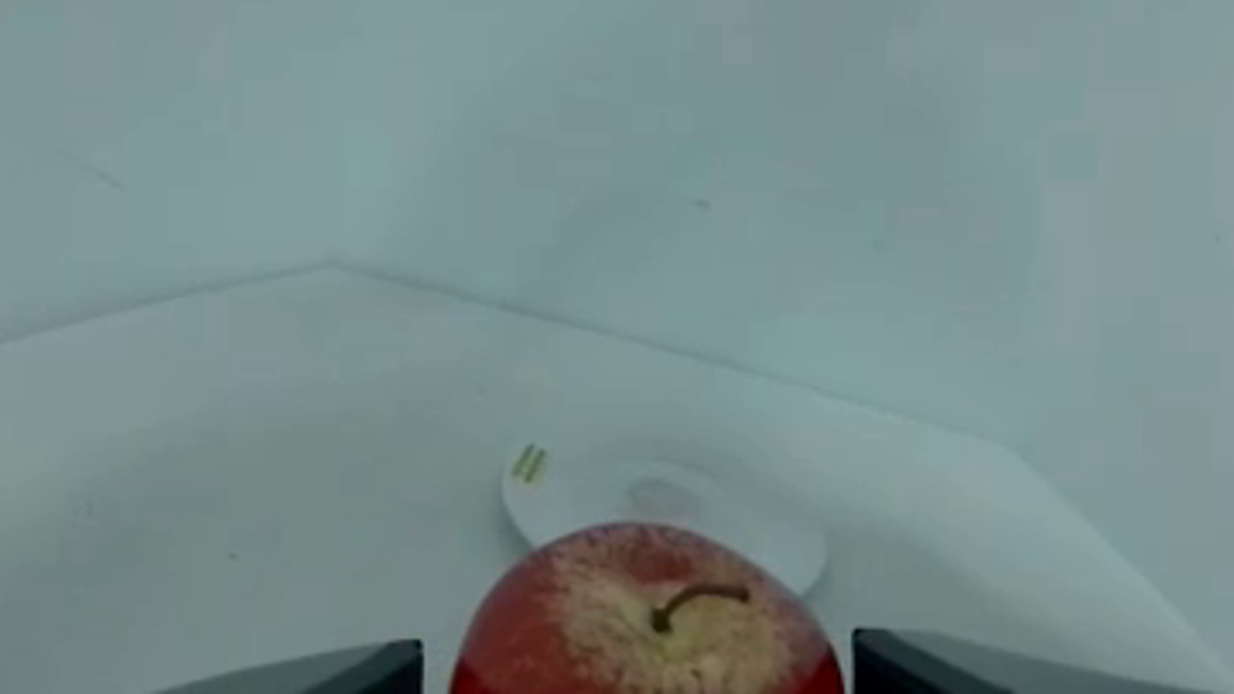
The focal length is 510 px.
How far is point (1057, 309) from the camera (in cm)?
47.2
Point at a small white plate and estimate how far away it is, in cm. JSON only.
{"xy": [555, 490], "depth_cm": 23.2}
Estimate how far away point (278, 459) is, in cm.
20.4
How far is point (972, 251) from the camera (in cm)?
46.8
